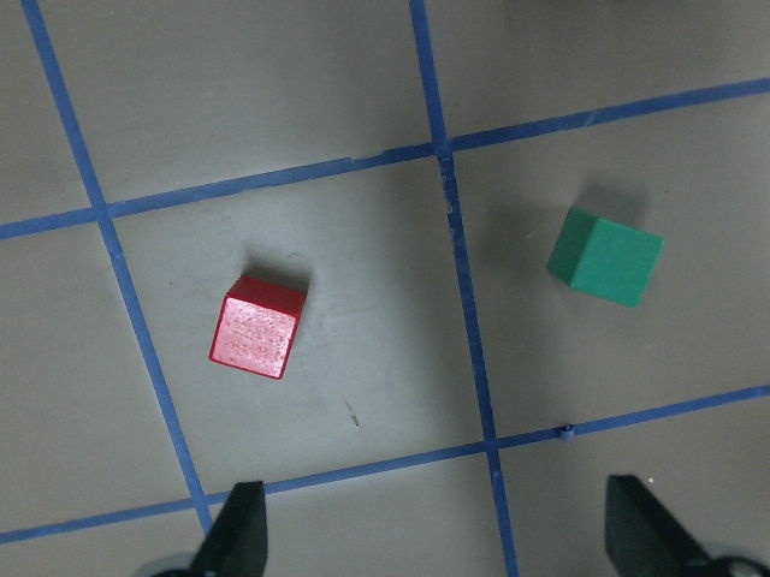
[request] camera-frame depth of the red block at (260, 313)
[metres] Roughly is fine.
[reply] 0.36
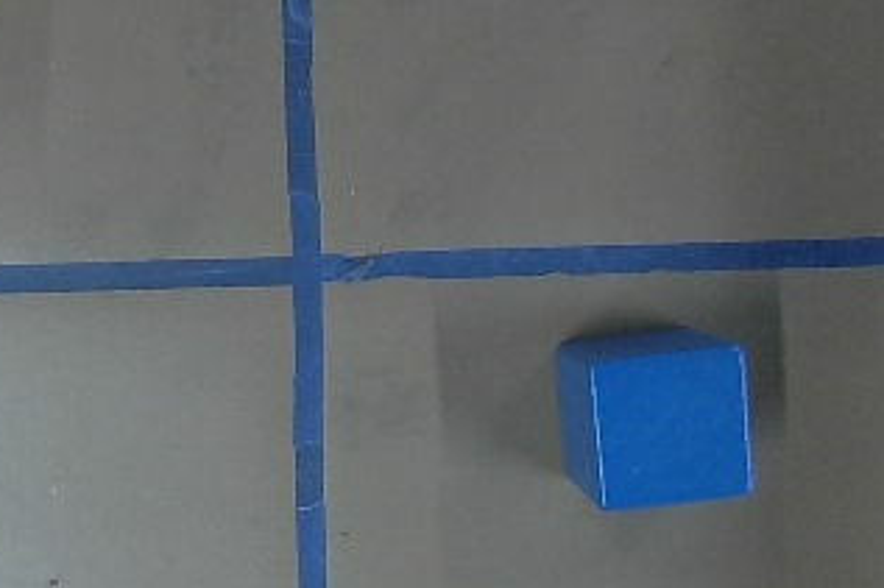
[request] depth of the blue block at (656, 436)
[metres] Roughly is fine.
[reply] 0.41
